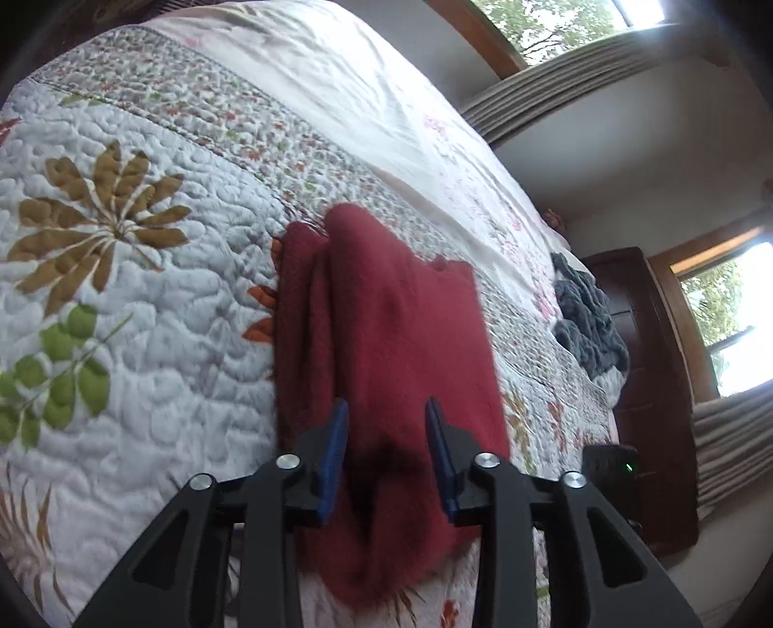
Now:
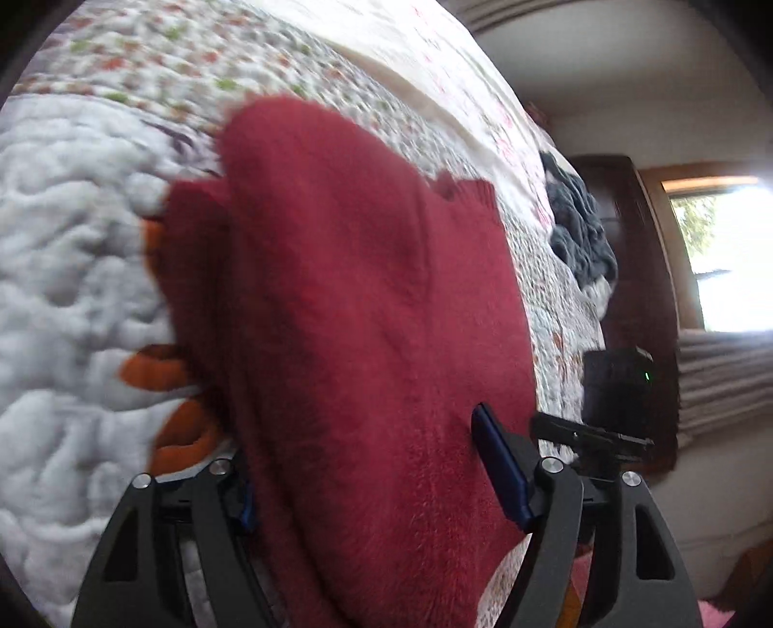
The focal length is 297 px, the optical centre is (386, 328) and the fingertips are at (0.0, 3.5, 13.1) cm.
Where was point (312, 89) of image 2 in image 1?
[354, 196]
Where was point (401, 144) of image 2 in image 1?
[411, 238]
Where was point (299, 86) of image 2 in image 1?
[347, 193]
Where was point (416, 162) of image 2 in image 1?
[421, 251]
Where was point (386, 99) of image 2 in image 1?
[403, 206]
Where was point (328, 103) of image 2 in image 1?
[363, 206]
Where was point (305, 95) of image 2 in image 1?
[350, 200]
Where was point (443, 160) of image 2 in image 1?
[443, 252]
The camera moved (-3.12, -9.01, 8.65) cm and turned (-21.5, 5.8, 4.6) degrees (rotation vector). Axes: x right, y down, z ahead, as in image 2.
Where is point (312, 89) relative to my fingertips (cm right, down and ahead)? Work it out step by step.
Match in image 1: (354, 196)
Lens distortion: too large to triangulate
Depth by eye: about 14.1 cm
Right of the camera: about -4.8 cm
Down from the camera: about -15.4 cm
Offset = (right, down, depth) - fingertips = (-4.8, -15.4, 14.1) - (0.0, 3.5, 13.1) = (-4.8, -18.9, 1.0) cm
Between the fingers? no
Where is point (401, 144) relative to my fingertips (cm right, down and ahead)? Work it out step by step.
Match in image 1: (411, 238)
Lens distortion: too large to triangulate
Depth by eye: about 21.6 cm
Right of the camera: about 1.3 cm
Down from the camera: about -15.5 cm
Offset = (right, down, depth) - fingertips = (1.3, -15.5, 21.6) - (0.0, 3.5, 13.1) = (1.3, -19.0, 8.5) cm
Between the fingers? no
